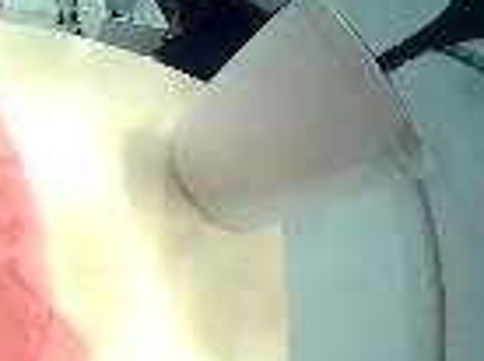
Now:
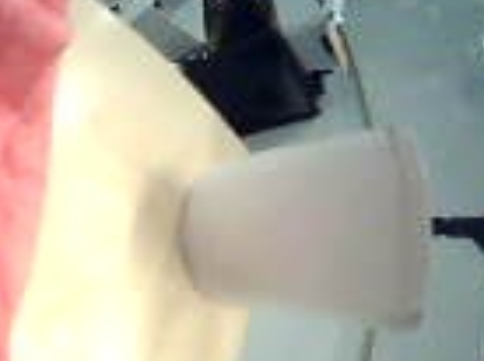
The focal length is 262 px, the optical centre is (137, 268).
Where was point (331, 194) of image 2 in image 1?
[271, 71]
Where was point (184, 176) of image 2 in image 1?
[162, 126]
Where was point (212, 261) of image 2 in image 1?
[209, 184]
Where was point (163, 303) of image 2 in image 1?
[181, 240]
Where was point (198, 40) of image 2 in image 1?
[161, 28]
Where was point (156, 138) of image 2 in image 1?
[128, 107]
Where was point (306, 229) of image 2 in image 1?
[266, 111]
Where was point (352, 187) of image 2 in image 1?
[284, 56]
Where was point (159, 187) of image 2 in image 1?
[144, 143]
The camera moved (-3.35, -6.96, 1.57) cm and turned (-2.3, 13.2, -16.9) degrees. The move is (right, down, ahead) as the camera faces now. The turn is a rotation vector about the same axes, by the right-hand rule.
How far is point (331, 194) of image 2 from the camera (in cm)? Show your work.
Match in image 1: (271, 71)
Lens distortion: too large to triangulate
Depth: about 15.2 cm
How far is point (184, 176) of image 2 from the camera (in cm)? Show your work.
Match in image 1: (162, 126)
Lens distortion: too large to triangulate
Depth: about 27.2 cm
